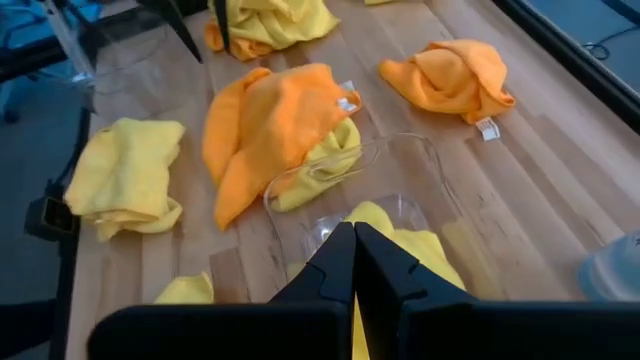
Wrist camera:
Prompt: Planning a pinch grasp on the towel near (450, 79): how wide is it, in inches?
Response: Best guess: 4.9 inches.

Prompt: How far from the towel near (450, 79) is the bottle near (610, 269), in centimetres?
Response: 26.4 centimetres

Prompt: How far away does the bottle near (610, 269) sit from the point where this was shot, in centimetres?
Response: I'd estimate 27.8 centimetres.

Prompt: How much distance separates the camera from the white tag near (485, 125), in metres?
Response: 0.429 metres or so.

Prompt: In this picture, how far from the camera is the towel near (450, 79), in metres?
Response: 0.417 metres or so.

